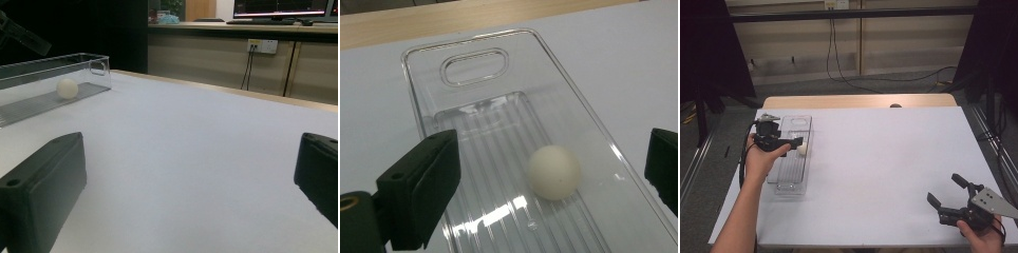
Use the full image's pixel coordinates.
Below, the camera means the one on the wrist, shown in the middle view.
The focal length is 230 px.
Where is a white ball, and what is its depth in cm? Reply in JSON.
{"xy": [554, 172], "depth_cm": 15.6}
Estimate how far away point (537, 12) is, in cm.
34.9
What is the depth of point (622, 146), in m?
0.221
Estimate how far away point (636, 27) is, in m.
0.328
